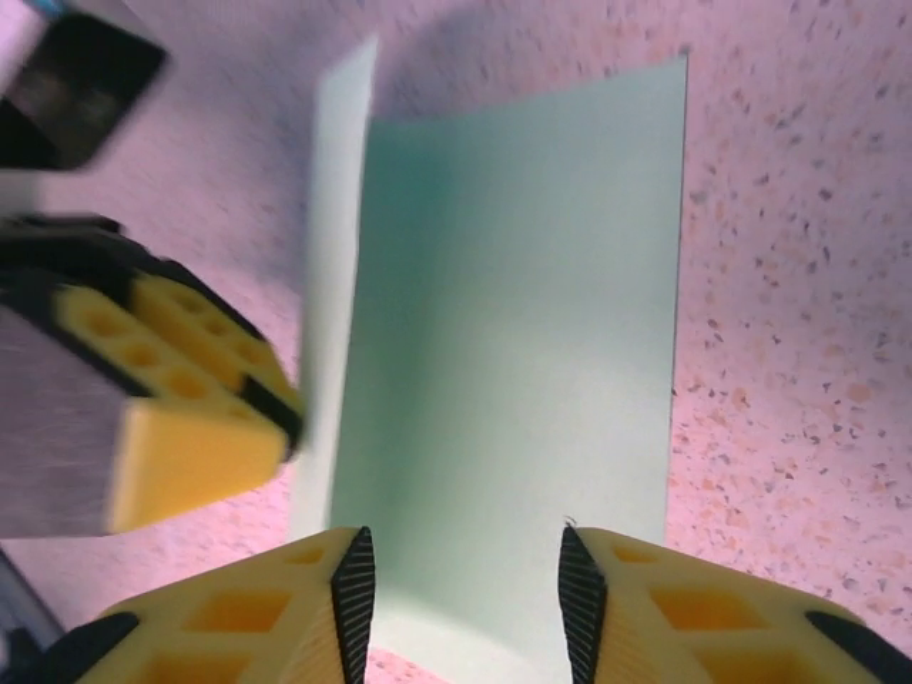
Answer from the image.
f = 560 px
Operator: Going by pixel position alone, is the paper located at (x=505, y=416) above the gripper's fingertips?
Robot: yes
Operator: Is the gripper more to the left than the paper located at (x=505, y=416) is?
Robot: yes
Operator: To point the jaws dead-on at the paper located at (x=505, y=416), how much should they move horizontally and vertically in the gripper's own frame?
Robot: right: 0.5 inches, then down: 1.0 inches
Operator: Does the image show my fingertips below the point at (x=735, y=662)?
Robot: no
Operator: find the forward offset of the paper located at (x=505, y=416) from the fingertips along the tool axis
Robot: 3.2 inches
